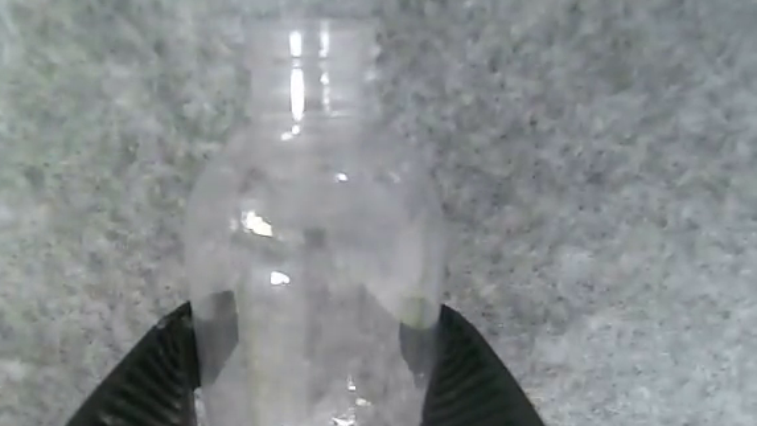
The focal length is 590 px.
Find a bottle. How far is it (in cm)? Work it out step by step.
Position in the image: (315, 226)
Edge pixels: (189, 277), (441, 277)
Span in pixels = 441 - 189 = 252 px
Real span ≈ 5.6 cm
Depth = focal length · real span / span in pixels = 590 · 5.6 / 252 = 13.1 cm
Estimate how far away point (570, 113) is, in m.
0.13
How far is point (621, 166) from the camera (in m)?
0.13
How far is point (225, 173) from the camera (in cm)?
12.3
